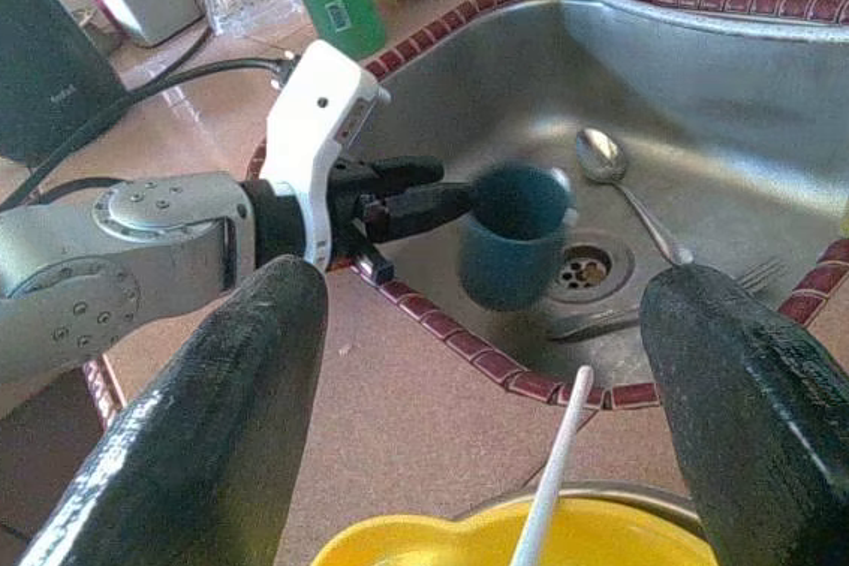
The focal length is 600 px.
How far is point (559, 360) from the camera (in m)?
0.448
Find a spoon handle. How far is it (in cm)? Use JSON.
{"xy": [664, 237], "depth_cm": 49.5}
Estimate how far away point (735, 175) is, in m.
0.488
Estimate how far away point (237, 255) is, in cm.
25.5
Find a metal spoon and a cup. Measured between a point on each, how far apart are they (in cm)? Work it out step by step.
Metal spoon: pixel (604, 162), depth: about 57.1 cm
Cup: pixel (517, 285), depth: about 41.5 cm
Offset across the image: about 15.0 cm
Depth offset = 57.1 - 41.5 = 15.6 cm
Straight-line distance = sqrt(offset across the image^2 + depth offset^2) = sqrt(15.0^2 + 15.6^2) = 21.6 cm
